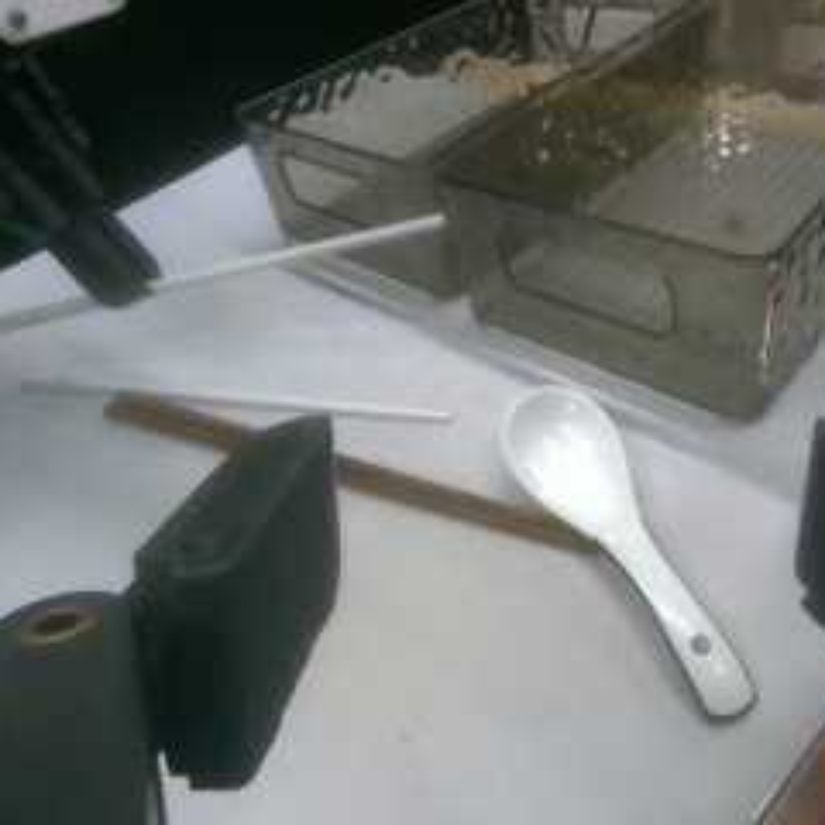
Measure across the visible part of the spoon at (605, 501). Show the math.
True size ≈ 12.8 cm
Edges: (523, 399), (752, 683)
Size in the image = sqrt((752 - 523)^2 + (683 - 399)^2) = 365 px
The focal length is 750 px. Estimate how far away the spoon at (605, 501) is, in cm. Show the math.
Depth = focal length * true size / size in the image = 750 * 12.8 / 365 = 26.3 cm
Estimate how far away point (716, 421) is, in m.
0.29
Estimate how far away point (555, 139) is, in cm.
38.4
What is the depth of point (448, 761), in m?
0.22
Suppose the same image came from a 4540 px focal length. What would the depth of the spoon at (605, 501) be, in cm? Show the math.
Depth = focal length * true size / size in the image = 4540 * 12.8 / 365 = 159.2 cm
